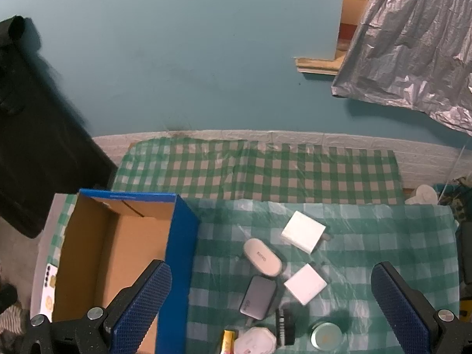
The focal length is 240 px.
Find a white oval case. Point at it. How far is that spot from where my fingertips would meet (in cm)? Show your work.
Where the fingertips would meet: pixel (273, 261), depth ≈ 12.9 cm
White oval case: pixel (262, 256), depth ≈ 36.4 cm
Ahead = object depth − fingertip depth = 36.4 − 12.9 = 23.5 cm
Right of the fingertips ≈ -1.5 cm
Down from the fingertips ≈ 5.8 cm
Total distance = √(ahead² + right² + down²) = √(23.5² + (-1.5)² + 5.8²) = 24.3 cm
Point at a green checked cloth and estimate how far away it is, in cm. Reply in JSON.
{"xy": [378, 240], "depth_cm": 38.9}
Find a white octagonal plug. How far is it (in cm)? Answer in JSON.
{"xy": [255, 345], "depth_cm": 30.8}
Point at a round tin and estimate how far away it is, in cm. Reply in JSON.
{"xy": [326, 335], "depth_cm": 27.6}
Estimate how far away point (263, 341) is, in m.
0.310
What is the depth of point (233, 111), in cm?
78.3
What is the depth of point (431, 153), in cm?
84.8
